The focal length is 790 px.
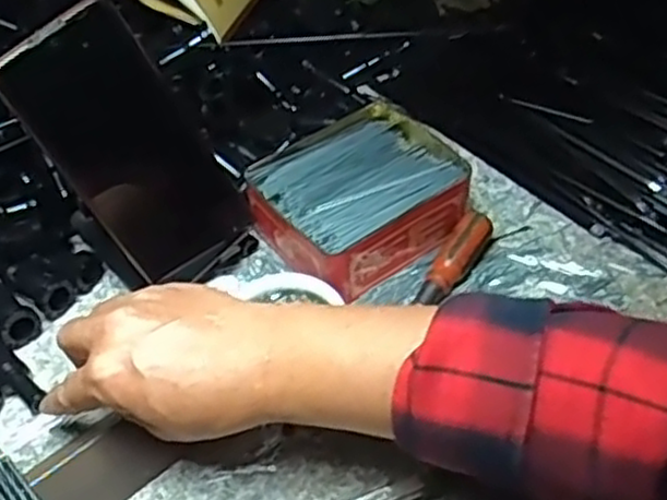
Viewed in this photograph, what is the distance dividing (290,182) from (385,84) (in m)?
0.172

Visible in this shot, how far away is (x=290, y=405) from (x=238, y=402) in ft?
0.078

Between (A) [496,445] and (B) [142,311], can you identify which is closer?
(A) [496,445]

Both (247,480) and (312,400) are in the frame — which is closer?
(312,400)

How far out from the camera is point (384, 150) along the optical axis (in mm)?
543

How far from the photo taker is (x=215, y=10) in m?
0.597

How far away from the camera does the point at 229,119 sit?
555 mm

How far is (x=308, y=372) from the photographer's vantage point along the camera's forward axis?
343 millimetres

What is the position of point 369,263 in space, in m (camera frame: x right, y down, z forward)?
(0.022, 0.008, 0.491)

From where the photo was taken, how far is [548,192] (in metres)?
0.549

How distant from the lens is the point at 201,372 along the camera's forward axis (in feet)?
1.165

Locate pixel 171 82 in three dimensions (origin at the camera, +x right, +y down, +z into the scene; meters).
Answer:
(-0.121, -0.125, 0.594)

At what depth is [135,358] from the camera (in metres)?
0.359

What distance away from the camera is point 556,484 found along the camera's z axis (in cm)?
31.2

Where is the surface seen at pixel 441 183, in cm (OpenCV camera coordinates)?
(6.8, -4.2, 50.0)

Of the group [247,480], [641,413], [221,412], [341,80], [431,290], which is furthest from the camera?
[341,80]

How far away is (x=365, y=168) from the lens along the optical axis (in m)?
0.524

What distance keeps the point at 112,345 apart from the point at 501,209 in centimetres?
29.5

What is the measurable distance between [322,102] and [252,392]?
0.318 metres

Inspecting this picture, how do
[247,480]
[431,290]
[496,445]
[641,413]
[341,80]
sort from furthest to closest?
[341,80] → [431,290] → [247,480] → [496,445] → [641,413]

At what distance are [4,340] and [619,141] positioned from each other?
41.8 centimetres

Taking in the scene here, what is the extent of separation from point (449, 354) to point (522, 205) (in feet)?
0.832

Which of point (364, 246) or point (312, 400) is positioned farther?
point (364, 246)
